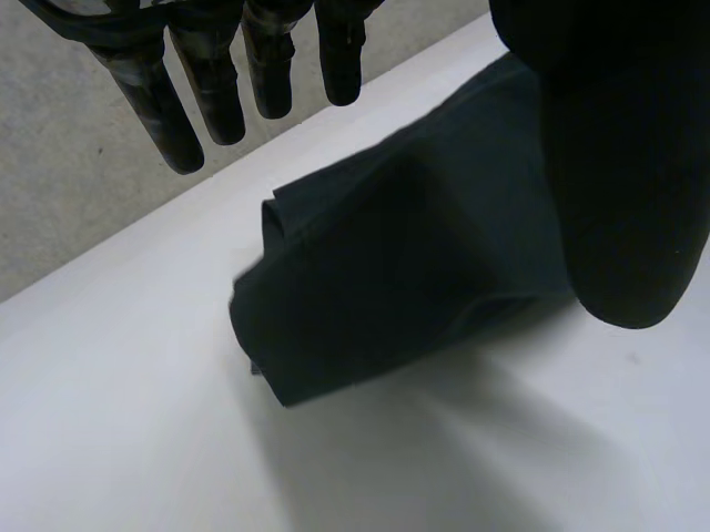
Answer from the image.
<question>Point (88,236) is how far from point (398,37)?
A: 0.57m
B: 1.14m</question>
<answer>A</answer>
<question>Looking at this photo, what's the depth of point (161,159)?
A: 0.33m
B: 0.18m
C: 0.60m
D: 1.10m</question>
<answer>C</answer>
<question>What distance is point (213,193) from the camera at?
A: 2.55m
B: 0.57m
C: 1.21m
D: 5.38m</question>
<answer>B</answer>
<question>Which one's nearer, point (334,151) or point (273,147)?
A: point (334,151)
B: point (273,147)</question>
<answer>A</answer>
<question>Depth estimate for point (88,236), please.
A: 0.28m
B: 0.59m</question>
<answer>B</answer>
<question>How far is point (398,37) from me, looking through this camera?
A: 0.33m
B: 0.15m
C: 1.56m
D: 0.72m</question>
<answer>D</answer>
